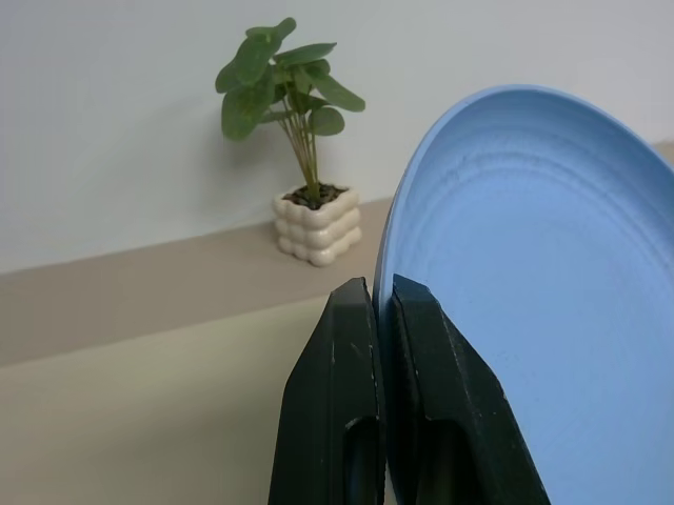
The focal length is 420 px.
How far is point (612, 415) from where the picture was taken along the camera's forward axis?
0.13 metres

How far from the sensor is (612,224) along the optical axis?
0.17 m

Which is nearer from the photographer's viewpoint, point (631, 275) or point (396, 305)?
point (396, 305)

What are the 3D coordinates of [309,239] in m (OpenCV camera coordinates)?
(-0.034, -0.019, 0.514)

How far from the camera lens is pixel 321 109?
47.4cm

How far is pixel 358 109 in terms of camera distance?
1.462 feet

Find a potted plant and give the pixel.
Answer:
(306, 179)

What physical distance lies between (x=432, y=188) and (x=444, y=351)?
0.07m

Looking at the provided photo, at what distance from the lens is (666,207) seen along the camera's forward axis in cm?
17.6

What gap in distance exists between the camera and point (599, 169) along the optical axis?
17.3 cm

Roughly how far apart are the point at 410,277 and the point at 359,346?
5.2 centimetres

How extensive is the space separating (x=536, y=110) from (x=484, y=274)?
7.0 centimetres

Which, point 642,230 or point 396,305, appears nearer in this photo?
point 396,305

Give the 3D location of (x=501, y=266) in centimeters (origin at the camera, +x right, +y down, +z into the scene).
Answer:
(5.6, 0.4, 14.1)

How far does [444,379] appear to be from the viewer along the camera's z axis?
64 millimetres

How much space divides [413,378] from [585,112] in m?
0.15

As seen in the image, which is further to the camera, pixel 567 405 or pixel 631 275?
pixel 631 275

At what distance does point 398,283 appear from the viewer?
0.09 metres
